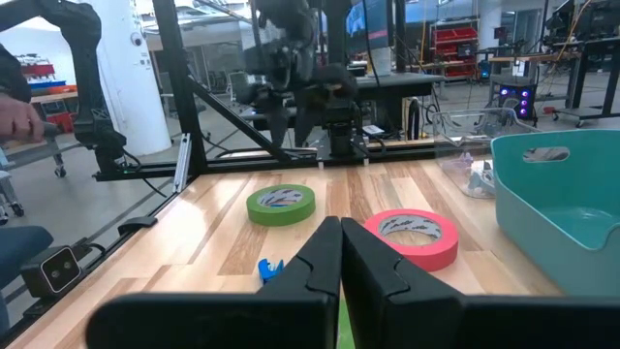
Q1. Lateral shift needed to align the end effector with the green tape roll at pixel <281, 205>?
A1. 61 millimeters to the left.

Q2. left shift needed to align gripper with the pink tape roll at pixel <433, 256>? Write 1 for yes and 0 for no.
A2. 0

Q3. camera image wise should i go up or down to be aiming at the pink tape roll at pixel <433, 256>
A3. Down.

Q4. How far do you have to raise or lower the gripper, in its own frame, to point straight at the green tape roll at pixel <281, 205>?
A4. 175 millimeters down.

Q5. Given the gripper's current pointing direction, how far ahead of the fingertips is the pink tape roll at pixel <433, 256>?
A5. Around 209 millimeters.

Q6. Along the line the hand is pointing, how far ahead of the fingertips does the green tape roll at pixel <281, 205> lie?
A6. Around 378 millimeters.

